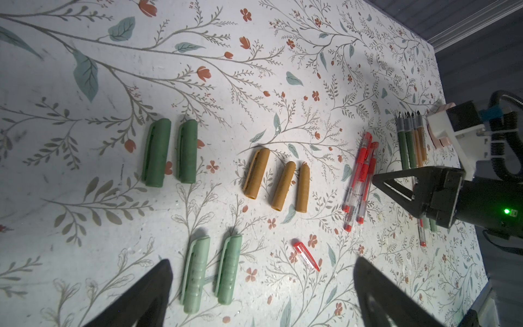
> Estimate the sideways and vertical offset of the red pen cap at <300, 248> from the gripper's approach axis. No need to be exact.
Shift 5 cm to the right and 10 cm down.
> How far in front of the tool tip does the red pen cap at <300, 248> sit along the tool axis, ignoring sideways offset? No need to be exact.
10 cm ahead.
